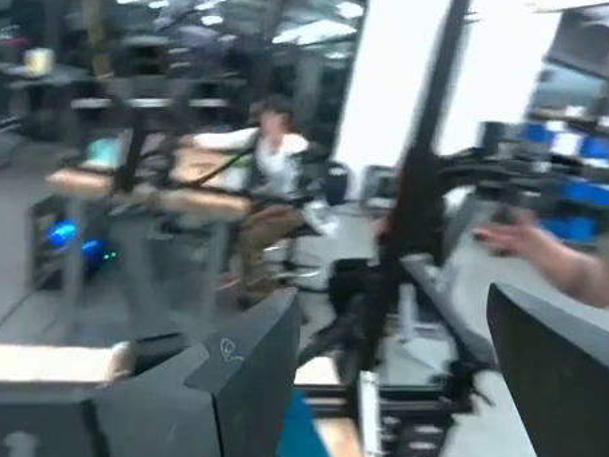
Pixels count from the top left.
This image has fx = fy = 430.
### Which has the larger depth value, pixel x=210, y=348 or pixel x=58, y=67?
pixel x=58, y=67

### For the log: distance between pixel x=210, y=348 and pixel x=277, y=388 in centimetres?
2 cm

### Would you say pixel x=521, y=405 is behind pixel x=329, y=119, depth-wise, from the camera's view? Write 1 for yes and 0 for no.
0

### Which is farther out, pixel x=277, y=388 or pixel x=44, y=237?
pixel x=44, y=237

